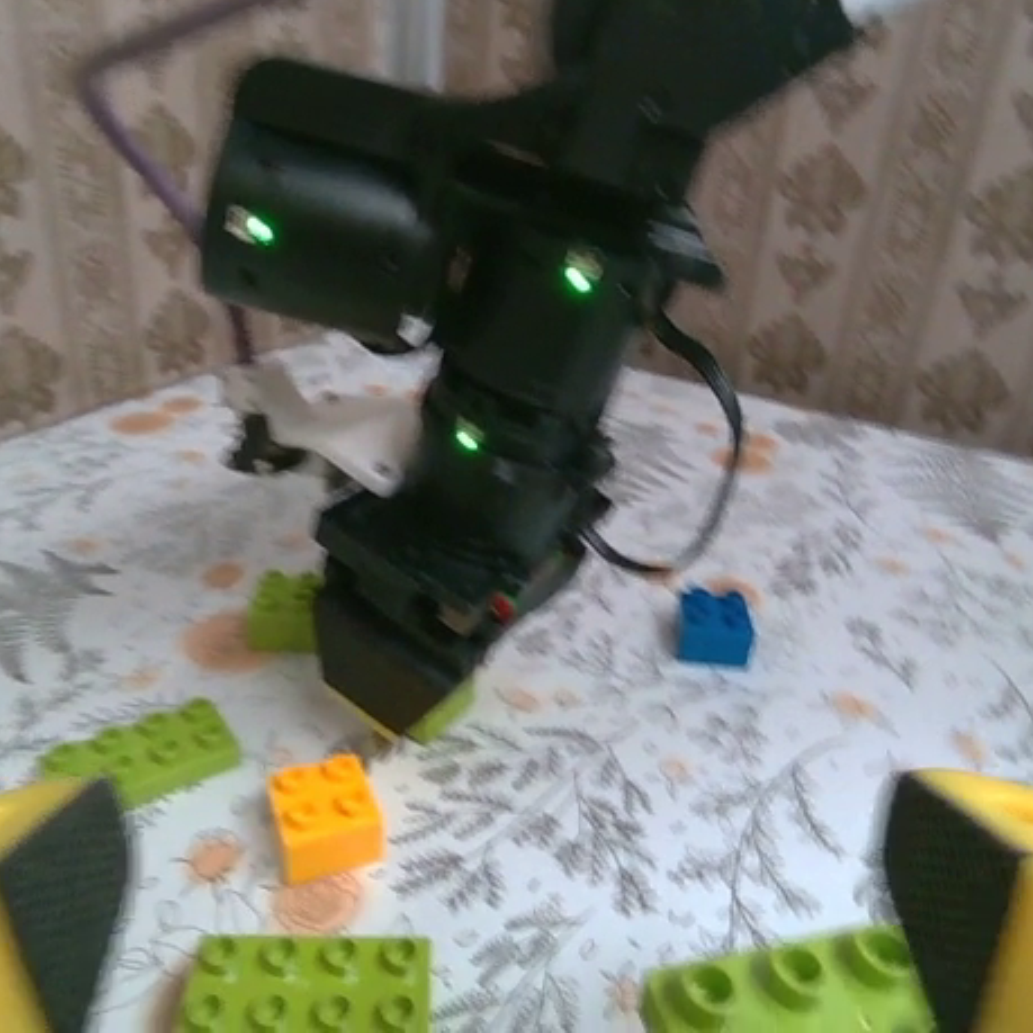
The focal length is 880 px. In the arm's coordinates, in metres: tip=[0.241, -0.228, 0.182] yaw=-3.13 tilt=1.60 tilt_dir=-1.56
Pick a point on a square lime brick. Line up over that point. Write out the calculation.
Square lime brick: pixel (849, 982)
Where the gripper would land: below the picture
Offset right in the picture ≈ 0.061 m
Offset up in the picture ≈ 0.027 m
Picture right, in the arm's axes = (cos(yaw), sin(yaw)) = (cos(-3.13), sin(-3.13)) = (-1.000, -0.012)
Picture up, in the arm's axes = (-sin(yaw), cos(yaw)) = (0.012, -1.000)
Move = offset right · picture right + offset up · picture up = 0.061 · (-1.000, -0.012) + 0.027 · (0.012, -1.000) = (-0.061, -0.028) m
New position = tip + move = (0.241, -0.228) + (-0.061, -0.028) = (0.180, -0.256) m
Length of the move = √((-0.061)² + (-0.028)²) = 0.067 m
Already lined up (within 0.02 m)? 0.067 ≥ 0.02, so no
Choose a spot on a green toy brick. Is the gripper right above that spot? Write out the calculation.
Green toy brick: pixel (255, 982)
Where the gripper would land: below the picture
Offset right in the picture ≈ -0.058 m
Offset up in the picture ≈ 0.083 m
Picture right, in the arm's axes = (cos(yaw), sin(yaw)) = (cos(-3.13), sin(-3.13)) = (-1.000, -0.012)
Picture up, in the arm's axes = (-sin(yaw), cos(yaw)) = (0.012, -1.000)
Move = offset right · picture right + offset up · picture up = -0.058 · (-1.000, -0.012) + 0.083 · (0.012, -1.000) = (0.059, -0.082) m
New position = tip + move = (0.241, -0.228) + (0.059, -0.082) = (0.300, -0.310) m
Length of the move = √(0.059² + (-0.082)²) = 0.101 m
Lined up (within 0.02 m)? 0.101 ≥ 0.02, so no
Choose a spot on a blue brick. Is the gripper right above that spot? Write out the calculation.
Blue brick: pixel (714, 622)
Where the gripper would land: below the picture
Offset right in the picture ≈ 0.103 m
Offset up in the picture ≈ 0.261 m
Picture right, in the arm's axes = (cos(yaw), sin(yaw)) = (cos(-3.13), sin(-3.13)) = (-1.000, -0.012)
Picture up, in the arm's axes = (-sin(yaw), cos(yaw)) = (0.012, -1.000)
Move = offset right · picture right + offset up · picture up = 0.103 · (-1.000, -0.012) + 0.261 · (0.012, -1.000) = (-0.100, -0.262) m
New position = tip + move = (0.241, -0.228) + (-0.100, -0.262) = (0.141, -0.490) m
Length of the move = √((-0.100)² + (-0.262)²) = 0.280 m
Lined up (within 0.02 m)? 0.280 ≥ 0.02, so no
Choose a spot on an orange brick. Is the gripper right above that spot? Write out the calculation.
Orange brick: pixel (325, 806)
Where the gripper would land: below the picture
Offset right in the picture ≈ -0.049 m
Offset up in the picture ≈ 0.143 m
Picture right, in the arm's axes = (cos(yaw), sin(yaw)) = (cos(-3.13), sin(-3.13)) = (-1.000, -0.012)
Picture up, in the arm's axes = (-sin(yaw), cos(yaw)) = (0.012, -1.000)
Move = offset right · picture right + offset up · picture up = -0.049 · (-1.000, -0.012) + 0.143 · (0.012, -1.000) = (0.051, -0.142) m
New position = tip + move = (0.241, -0.228) + (0.051, -0.142) = (0.292, -0.370) m
Length of the move = √(0.051² + (-0.142)²) = 0.151 m
Lined up (within 0.02 m)? 0.151 ≥ 0.02, so no
